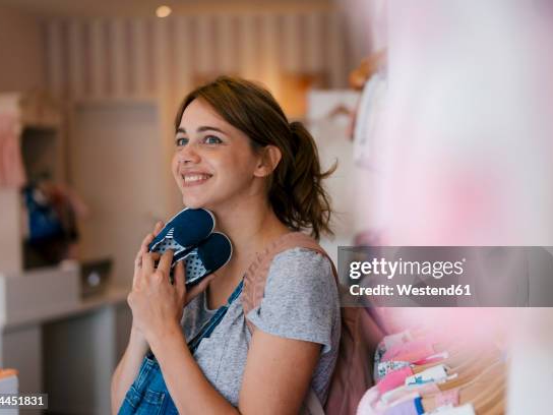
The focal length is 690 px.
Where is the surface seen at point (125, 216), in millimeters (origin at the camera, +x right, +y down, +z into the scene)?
(-891, 51, 4081)

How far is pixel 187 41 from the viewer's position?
3.84m

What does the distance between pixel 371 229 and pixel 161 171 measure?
3058mm

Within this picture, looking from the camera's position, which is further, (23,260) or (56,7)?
(23,260)

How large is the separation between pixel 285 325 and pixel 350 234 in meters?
0.33

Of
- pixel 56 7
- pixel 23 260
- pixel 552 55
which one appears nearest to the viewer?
pixel 552 55

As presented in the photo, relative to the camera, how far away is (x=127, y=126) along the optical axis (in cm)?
400

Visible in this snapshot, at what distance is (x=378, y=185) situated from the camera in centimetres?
97

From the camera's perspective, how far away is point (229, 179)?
0.90 meters

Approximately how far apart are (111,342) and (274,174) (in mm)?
1810

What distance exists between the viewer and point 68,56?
12.0ft

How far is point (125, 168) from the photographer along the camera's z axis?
409 centimetres

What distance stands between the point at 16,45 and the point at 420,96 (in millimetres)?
2892

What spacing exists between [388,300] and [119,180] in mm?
3394

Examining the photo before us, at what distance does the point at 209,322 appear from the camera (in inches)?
36.7

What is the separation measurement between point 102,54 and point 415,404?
2987mm

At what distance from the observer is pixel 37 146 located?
3.82m

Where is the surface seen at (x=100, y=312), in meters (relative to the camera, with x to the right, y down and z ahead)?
(-0.65, 0.39, 2.54)

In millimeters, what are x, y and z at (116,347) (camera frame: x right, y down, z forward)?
(-587, 512, 2532)

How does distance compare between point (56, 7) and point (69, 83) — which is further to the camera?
point (69, 83)

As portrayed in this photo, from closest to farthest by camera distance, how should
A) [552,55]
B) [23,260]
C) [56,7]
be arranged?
[552,55] → [56,7] → [23,260]

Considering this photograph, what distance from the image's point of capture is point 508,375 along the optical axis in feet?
2.62

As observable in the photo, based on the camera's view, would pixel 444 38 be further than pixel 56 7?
No
